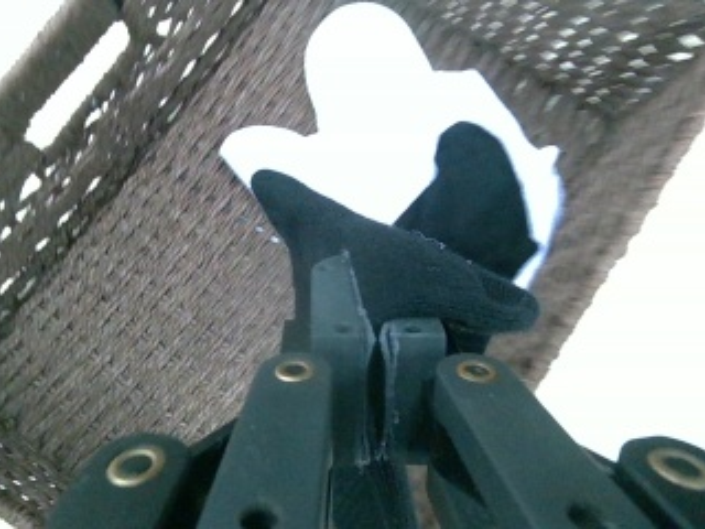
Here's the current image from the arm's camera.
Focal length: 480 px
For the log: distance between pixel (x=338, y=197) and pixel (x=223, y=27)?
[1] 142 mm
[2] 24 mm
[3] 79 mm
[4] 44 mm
[1]
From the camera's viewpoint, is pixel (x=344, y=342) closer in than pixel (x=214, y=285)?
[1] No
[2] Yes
[2]
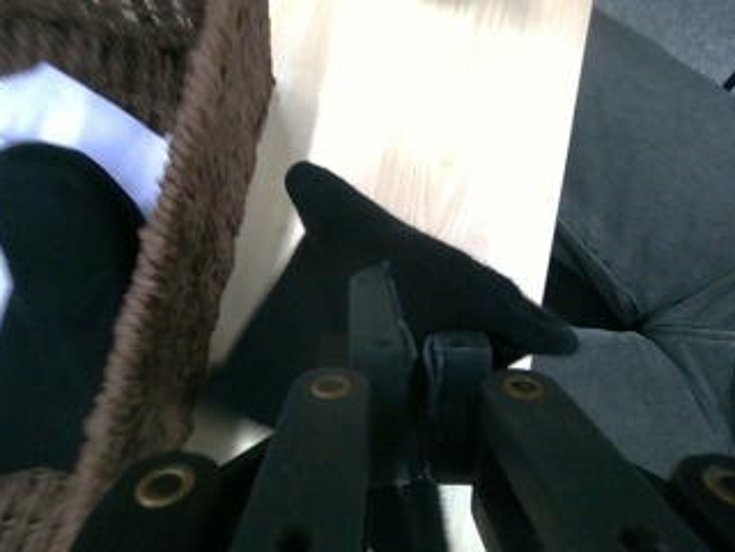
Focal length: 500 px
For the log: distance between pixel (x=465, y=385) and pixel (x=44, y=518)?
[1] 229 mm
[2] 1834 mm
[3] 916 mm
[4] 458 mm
[1]
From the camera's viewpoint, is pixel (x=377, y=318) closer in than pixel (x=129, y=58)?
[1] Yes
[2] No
[1]
